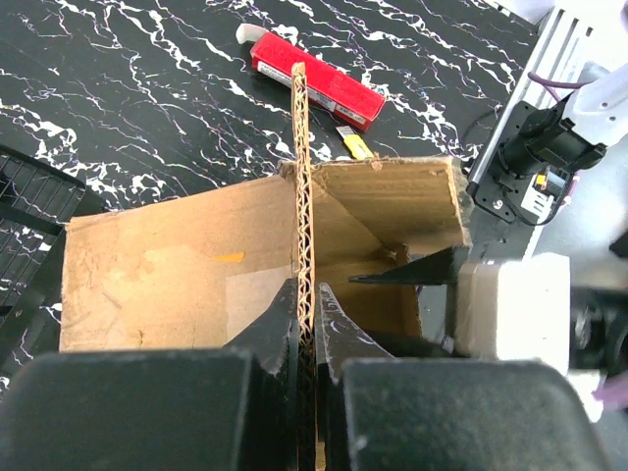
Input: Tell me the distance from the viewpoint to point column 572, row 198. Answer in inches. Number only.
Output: 23.6
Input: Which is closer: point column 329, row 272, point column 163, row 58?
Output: point column 329, row 272
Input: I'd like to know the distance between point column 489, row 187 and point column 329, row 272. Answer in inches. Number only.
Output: 12.9
